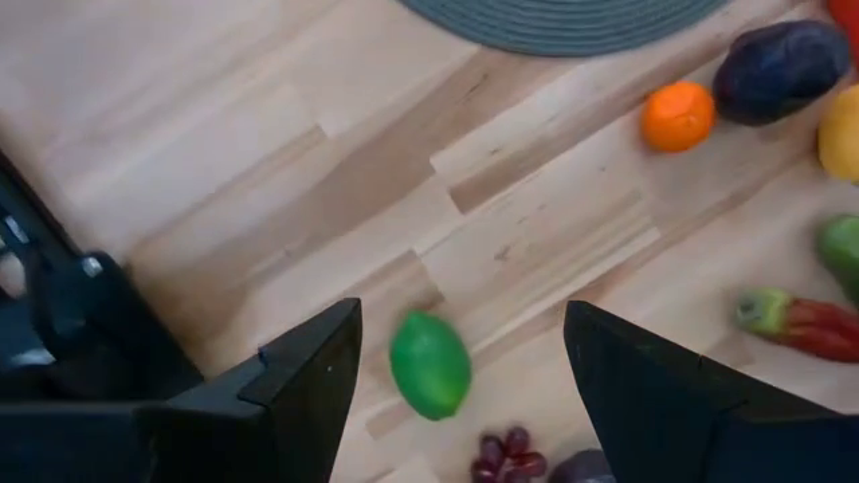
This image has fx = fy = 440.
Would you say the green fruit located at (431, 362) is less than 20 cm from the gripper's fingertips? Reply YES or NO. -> YES
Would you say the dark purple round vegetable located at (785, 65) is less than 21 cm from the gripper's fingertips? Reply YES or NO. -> NO
